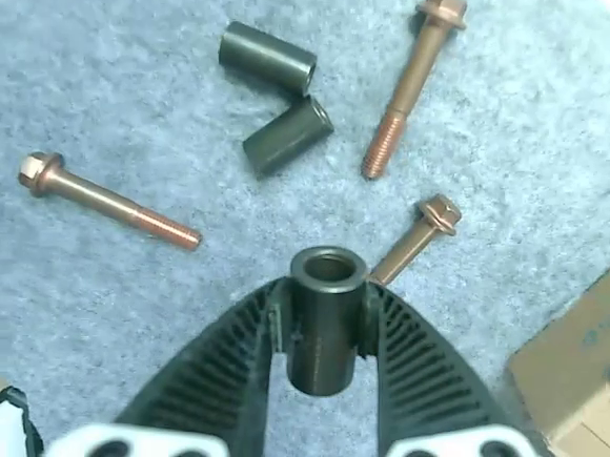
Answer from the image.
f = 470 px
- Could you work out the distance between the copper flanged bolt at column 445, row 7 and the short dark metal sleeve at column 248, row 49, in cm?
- ~7 cm
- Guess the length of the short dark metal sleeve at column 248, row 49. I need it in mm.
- ~36 mm
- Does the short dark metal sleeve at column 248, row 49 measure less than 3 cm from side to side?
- yes
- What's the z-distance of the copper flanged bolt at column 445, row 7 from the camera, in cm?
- ~17 cm
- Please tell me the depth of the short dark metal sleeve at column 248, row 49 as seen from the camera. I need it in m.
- ~0.18 m
